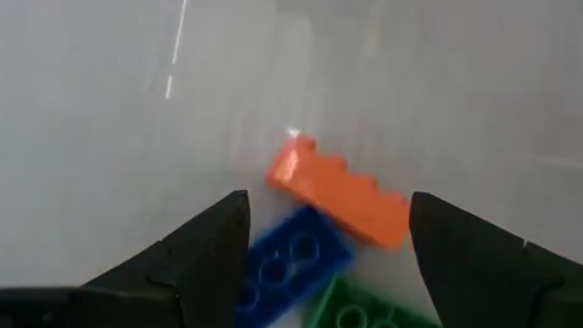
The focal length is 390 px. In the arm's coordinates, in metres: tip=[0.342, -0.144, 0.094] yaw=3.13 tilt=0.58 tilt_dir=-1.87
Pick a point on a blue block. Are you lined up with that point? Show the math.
Blue block: at (296, 257)
Going straight down, the gripper lands at: (295, 212)
Gap right in the image ~ 0.001 m
Gap up in the image ~ -0.018 m
Image right, in the arm's axes = (cos(yaw), sin(yaw)) = (cos(3.13), sin(3.13)) = (-1.000, 0.012)
Image up, in the arm's axes = (-sin(yaw), cos(yaw)) = (-0.012, -1.000)
Move = gap right * image right + gap up * image up = 0.001 * (-1.000, 0.012) + (-0.018) * (-0.012, -1.000) = (-0.001, 0.018) m
Target = tip + move = (0.342, -0.144) + (-0.001, 0.018) = (0.341, -0.126) m
Length of the move = sqrt((-0.001)**2 + 0.018**2) = 0.018 m
Lined up (within 0.02 m)? 0.018 < 0.02, so yes
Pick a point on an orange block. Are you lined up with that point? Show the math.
Orange block: at (310, 173)
Going straight down, the gripper lands at: (295, 212)
Gap right in the image ~ 0.005 m
Gap up in the image ~ 0.016 m
Image right, in the arm's axes = (cos(yaw), sin(yaw)) = (cos(3.13), sin(3.13)) = (-1.000, 0.012)
Image up, in the arm's axes = (-sin(yaw), cos(yaw)) = (-0.012, -1.000)
Move = gap right * image right + gap up * image up = 0.005 * (-1.000, 0.012) + 0.016 * (-0.012, -1.000) = (-0.005, -0.016) m
Target = tip + move = (0.342, -0.144) + (-0.005, -0.016) = (0.337, -0.160) m
Length of the move = sqrt((-0.005)**2 + (-0.016)**2) = 0.017 m
Lined up (within 0.02 m)? 0.017 < 0.02, so yes
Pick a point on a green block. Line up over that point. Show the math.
Green block: at (356, 323)
Going straight down, the gripper lands at: (295, 212)
Gap right in the image ~ 0.028 m
Gap up in the image ~ -0.047 m
Image right, in the arm's axes = (cos(yaw), sin(yaw)) = (cos(3.13), sin(3.13)) = (-1.000, 0.012)
Image up, in the arm's axes = (-sin(yaw), cos(yaw)) = (-0.012, -1.000)
Move = gap right * image right + gap up * image up = 0.028 * (-1.000, 0.012) + (-0.047) * (-0.012, -1.000) = (-0.027, 0.047) m
Target = tip + move = (0.342, -0.144) + (-0.027, 0.047) = (0.315, -0.097) m
Length of the move = sqrt((-0.027)**2 + 0.047**2) = 0.054 m
Already lined up (within 0.02 m)? 0.054 >= 0.02, so no
